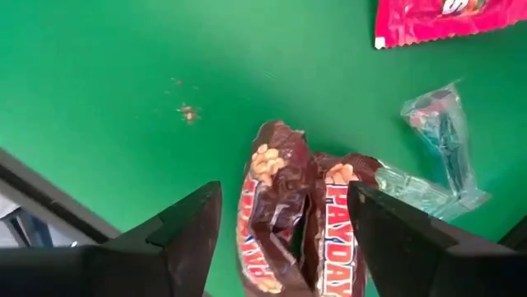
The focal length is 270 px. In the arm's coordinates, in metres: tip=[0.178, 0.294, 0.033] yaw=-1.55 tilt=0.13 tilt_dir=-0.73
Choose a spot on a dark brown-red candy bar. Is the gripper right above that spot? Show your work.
Dark brown-red candy bar: pixel (281, 168)
Spot straight below the gripper: (286, 187)
Error right in the image ≈ -0.003 m
Error up in the image ≈ 0.008 m
Image right, in the arm's axes = (cos(yaw), sin(yaw)) = (cos(-1.55), sin(-1.55)) = (0.021, -1.000)
Image up, in the arm's axes = (-sin(yaw), cos(yaw)) = (1.000, 0.021)
Move = error right · image right + error up · image up = -0.003 · (0.021, -1.000) + 0.008 · (1.000, 0.021) = (0.008, 0.003) m
New position = tip + move = (0.178, 0.294) + (0.008, 0.003) = (0.186, 0.297) m
Distance to move = √(0.008² + 0.003²) = 0.009 m
Lined up (within 0.02 m)? 0.009 < 0.02, so yes
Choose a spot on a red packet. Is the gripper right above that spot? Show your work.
Red packet: pixel (414, 21)
Spot straight below the gripper: (286, 187)
Error right in the image ≈ 0.068 m
Error up in the image ≈ 0.072 m
Image right, in the arm's axes = (cos(yaw), sin(yaw)) = (cos(-1.55), sin(-1.55)) = (0.021, -1.000)
Image up, in the arm's axes = (-sin(yaw), cos(yaw)) = (1.000, 0.021)
Move = error right · image right + error up · image up = 0.068 · (0.021, -1.000) + 0.072 · (1.000, 0.021) = (0.073, -0.066) m
New position = tip + move = (0.178, 0.294) + (0.073, -0.066) = (0.251, 0.228) m
Distance to move = √(0.073² + (-0.066)²) = 0.098 m
Lined up (within 0.02 m)? 0.098 ≥ 0.02, so no
